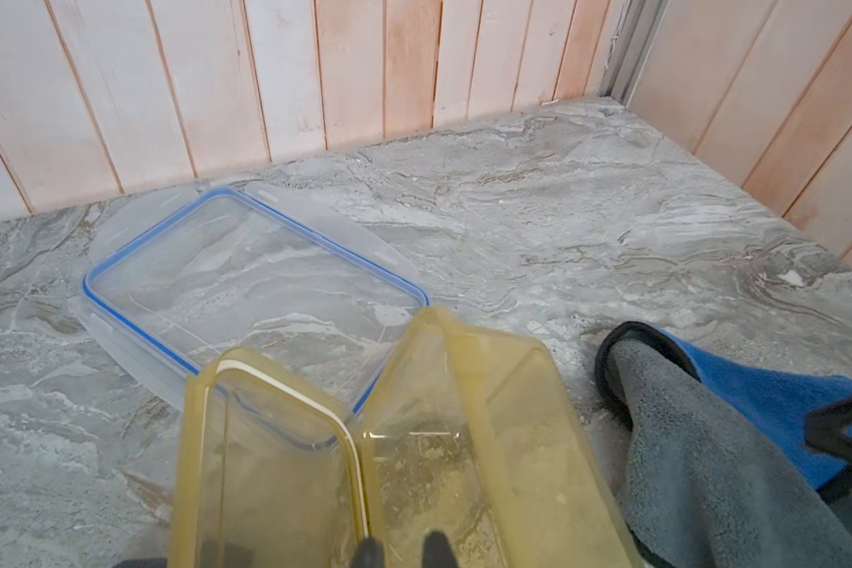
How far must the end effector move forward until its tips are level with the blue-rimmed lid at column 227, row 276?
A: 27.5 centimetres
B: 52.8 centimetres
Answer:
A
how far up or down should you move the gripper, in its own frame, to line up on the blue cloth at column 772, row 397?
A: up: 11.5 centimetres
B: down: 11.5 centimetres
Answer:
B
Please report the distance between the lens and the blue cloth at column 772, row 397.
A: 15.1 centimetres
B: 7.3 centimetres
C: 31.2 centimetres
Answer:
C
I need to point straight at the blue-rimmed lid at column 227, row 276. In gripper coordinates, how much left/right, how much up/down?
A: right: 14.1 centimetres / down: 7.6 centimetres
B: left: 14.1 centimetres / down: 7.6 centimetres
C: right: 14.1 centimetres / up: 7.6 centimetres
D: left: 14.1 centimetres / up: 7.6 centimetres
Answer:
B
